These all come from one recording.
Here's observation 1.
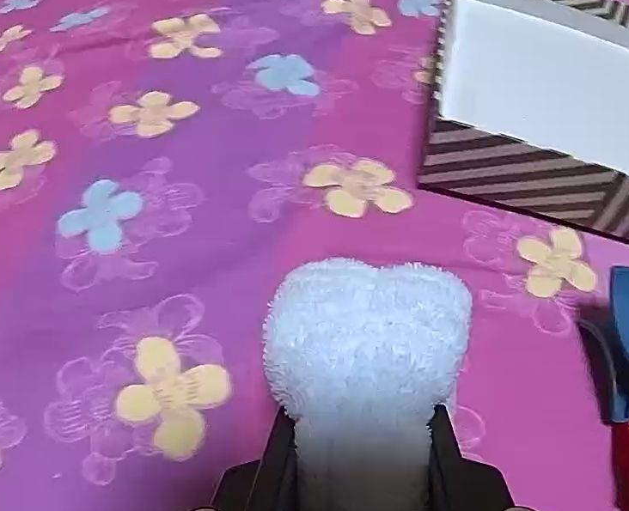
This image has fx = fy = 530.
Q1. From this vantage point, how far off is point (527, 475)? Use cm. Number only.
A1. 15.0

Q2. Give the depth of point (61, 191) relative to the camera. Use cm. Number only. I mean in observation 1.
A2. 22.0

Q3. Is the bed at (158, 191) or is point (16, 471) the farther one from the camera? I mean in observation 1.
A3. bed at (158, 191)

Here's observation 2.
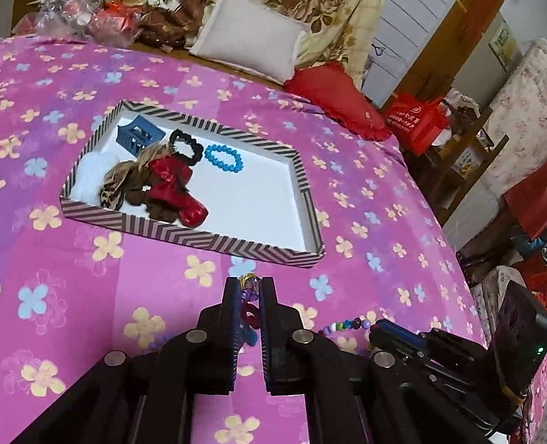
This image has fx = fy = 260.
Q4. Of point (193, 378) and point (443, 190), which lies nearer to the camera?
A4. point (193, 378)

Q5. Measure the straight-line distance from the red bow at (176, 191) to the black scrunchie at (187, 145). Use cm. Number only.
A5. 14.4

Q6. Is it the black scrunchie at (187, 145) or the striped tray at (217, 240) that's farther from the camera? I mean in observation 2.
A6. black scrunchie

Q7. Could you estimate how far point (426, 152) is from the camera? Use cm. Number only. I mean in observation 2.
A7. 121.7

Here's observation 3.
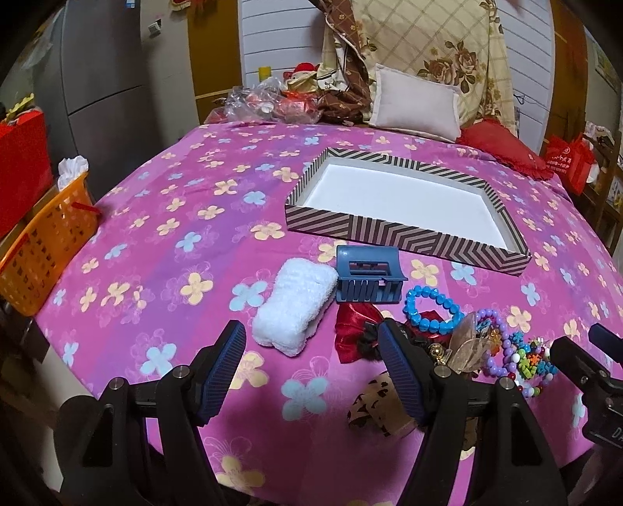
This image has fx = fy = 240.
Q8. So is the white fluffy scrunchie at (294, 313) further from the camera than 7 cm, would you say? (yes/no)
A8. yes

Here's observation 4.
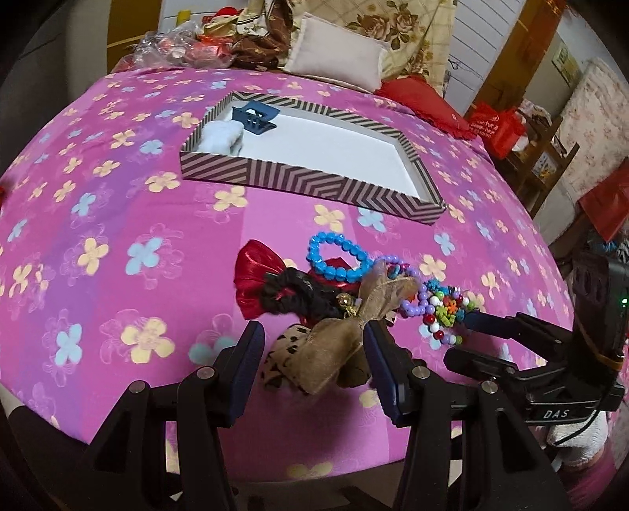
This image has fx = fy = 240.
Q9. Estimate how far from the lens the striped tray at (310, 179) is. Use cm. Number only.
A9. 24.7

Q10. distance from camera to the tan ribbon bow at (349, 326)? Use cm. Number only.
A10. 14.6

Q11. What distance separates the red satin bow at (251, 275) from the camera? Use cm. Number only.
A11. 18.3

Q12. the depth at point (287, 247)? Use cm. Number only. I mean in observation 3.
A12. 28.3

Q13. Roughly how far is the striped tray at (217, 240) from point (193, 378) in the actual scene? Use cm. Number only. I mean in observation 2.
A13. 22.7

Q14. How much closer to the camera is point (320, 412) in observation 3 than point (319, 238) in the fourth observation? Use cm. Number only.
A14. 7.8

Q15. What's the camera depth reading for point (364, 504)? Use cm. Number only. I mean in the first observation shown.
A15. 10.0

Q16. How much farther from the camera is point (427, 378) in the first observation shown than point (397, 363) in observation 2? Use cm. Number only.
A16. 4.4

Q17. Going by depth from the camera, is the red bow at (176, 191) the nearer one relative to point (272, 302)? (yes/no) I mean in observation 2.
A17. no

